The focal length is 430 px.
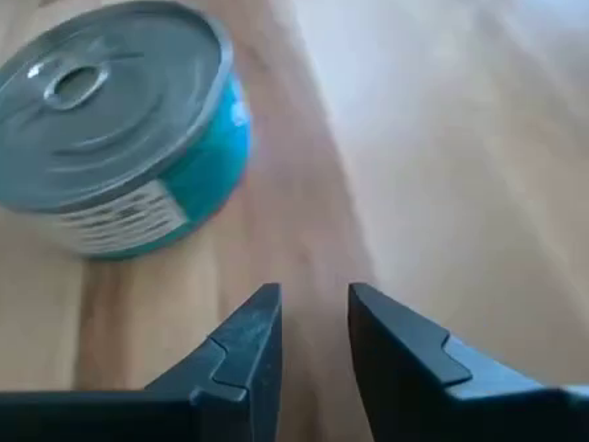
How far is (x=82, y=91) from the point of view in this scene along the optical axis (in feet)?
0.406

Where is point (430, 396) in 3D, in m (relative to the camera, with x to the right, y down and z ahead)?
(0.019, 0.025, 0.062)

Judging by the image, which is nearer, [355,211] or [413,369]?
[413,369]

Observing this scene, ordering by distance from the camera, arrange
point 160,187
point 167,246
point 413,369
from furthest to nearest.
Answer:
point 167,246
point 160,187
point 413,369

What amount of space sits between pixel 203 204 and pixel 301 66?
0.072 meters

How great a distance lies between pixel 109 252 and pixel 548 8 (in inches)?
6.84

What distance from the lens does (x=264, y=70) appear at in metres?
0.168

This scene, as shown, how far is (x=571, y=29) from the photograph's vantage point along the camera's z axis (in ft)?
0.496

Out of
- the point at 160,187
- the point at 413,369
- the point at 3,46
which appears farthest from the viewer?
the point at 3,46

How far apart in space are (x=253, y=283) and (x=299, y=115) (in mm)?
64

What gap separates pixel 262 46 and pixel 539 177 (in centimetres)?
11.4

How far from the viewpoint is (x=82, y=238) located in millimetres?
118

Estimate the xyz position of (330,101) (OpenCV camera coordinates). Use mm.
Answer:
(12, -42, 153)

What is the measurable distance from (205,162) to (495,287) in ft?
0.272

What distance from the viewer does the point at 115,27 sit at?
0.454 feet

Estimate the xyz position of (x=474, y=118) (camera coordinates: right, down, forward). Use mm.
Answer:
(57, -32, 138)

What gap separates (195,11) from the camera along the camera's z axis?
0.132 metres

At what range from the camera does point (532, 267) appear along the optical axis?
0.110 metres

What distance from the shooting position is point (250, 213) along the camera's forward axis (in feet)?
0.438

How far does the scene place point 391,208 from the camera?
126 mm

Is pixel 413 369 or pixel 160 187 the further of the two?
pixel 160 187

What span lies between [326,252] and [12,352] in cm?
9.7

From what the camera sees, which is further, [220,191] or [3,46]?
[3,46]
